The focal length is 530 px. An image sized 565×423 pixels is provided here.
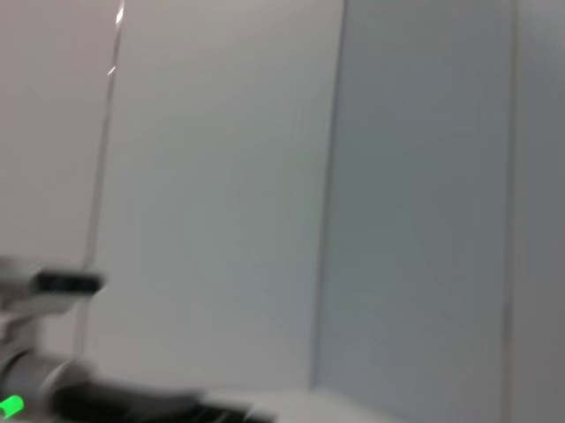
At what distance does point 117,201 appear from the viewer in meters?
0.867

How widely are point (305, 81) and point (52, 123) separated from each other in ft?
1.519

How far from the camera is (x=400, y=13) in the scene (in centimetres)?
94.1

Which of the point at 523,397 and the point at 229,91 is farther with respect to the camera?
the point at 229,91

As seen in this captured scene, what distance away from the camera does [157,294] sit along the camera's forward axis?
0.889 metres

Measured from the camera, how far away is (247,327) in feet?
3.141

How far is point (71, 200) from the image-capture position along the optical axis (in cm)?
83.6

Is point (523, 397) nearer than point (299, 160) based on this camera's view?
Yes

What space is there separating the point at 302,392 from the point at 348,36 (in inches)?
26.79

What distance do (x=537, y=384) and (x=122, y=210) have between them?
2.119 ft

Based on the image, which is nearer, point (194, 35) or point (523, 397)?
point (523, 397)

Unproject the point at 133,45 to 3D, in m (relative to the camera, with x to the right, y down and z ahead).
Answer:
(-0.256, -0.277, 0.892)

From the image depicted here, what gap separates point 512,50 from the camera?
2.446ft

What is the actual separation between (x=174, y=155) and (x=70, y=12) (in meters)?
0.271

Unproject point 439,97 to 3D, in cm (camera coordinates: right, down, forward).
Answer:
(23.7, -18.1, 84.3)

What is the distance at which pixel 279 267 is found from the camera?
3.249 ft

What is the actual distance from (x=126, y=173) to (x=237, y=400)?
40.4cm

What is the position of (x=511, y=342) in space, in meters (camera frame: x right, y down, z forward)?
(0.285, 0.166, 0.689)

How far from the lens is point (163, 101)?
2.984 ft

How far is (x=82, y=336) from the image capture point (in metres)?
0.836

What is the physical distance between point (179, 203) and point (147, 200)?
0.175 ft
